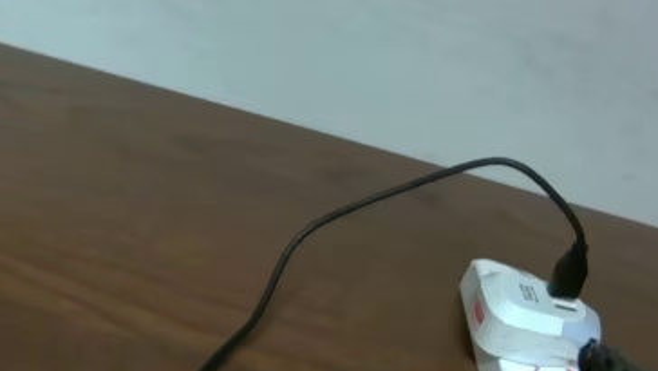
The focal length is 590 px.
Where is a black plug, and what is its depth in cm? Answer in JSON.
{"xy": [570, 272], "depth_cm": 33.7}
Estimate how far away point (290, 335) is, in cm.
34.7
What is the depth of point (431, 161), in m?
0.612
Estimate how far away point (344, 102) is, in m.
0.597
